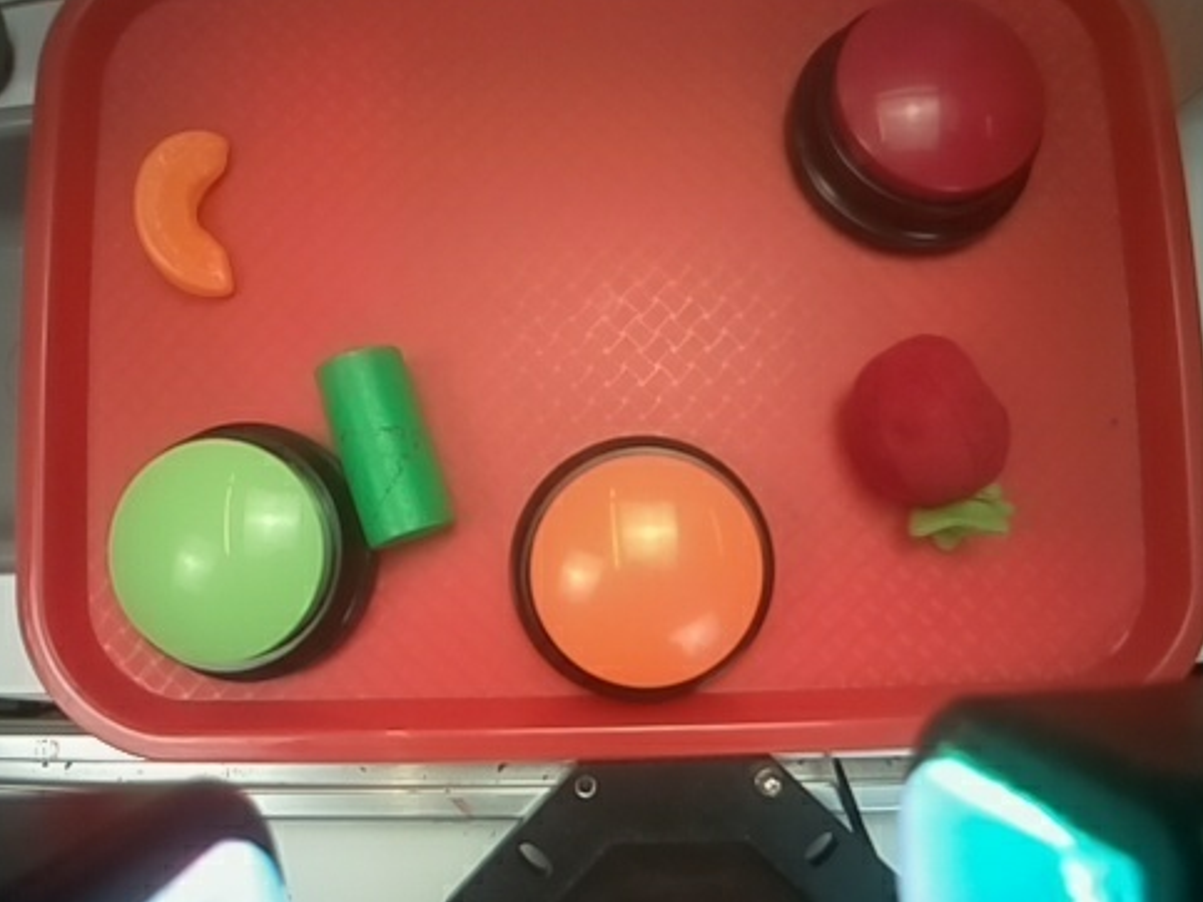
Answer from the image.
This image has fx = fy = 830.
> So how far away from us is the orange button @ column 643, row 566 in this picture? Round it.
It's roughly 10 in from the lens.
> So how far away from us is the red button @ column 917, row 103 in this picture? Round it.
It's roughly 10 in from the lens.
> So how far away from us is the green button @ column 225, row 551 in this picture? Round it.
It's roughly 10 in from the lens.
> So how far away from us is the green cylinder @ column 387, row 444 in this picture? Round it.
It's roughly 11 in from the lens.
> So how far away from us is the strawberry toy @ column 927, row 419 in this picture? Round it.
It's roughly 10 in from the lens.
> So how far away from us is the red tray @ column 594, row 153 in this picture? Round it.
It's roughly 12 in from the lens.
